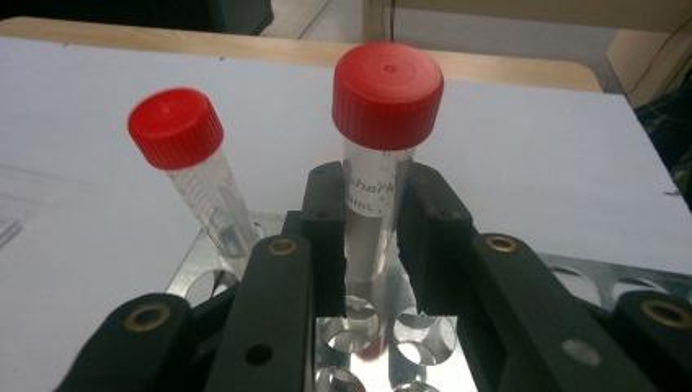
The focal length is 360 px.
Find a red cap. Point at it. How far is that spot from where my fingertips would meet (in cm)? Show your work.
Where the fingertips would meet: pixel (373, 216), depth ≈ 11.2 cm
Red cap: pixel (387, 75), depth ≈ 6.4 cm
Forward = object depth - fingertip depth = 6.4 - 11.2 = -4.8 cm
Right of the fingertips ≈ -0.1 cm
Down from the fingertips ≈ -2.8 cm
Distance = √(forward² + right² + down²) = √((-4.8)² + (-0.1)² + (-2.8)²) = 5.6 cm
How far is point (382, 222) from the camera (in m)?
0.089
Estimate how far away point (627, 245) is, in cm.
21.4
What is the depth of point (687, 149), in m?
1.047
